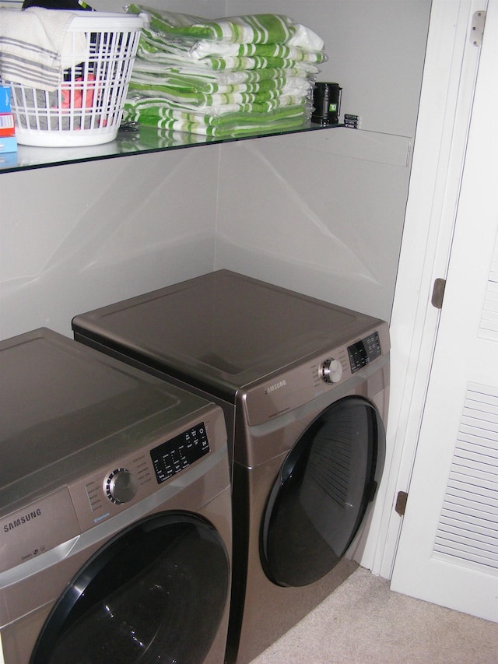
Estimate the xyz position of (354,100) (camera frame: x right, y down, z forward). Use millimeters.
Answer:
(287, -632, 1928)

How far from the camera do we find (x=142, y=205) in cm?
199

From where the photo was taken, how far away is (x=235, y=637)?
1.78 m

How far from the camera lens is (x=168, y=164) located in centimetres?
203

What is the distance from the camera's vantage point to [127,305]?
75.7 inches

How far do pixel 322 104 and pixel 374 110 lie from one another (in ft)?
0.48

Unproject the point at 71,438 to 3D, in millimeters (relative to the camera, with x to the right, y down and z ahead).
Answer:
(-330, 198, 1317)

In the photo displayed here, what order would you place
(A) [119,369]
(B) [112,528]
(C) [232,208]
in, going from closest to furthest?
(B) [112,528], (A) [119,369], (C) [232,208]

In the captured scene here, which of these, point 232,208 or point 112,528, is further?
point 232,208

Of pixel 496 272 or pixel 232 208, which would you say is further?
pixel 232 208

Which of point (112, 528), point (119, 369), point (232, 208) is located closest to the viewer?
point (112, 528)

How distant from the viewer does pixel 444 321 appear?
191 centimetres

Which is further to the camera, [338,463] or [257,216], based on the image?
[257,216]

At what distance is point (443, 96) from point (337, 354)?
0.69 metres

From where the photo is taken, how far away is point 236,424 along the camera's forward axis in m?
1.54

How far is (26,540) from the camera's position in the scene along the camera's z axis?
3.67 feet

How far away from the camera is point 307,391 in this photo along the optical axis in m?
1.66

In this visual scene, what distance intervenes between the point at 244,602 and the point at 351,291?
3.02 ft

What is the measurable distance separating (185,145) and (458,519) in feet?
4.38

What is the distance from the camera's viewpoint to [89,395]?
147 cm

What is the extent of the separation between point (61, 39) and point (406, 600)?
1859 mm

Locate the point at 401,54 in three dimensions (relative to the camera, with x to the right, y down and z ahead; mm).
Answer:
(387, -707, 1801)

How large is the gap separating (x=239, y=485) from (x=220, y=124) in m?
0.82
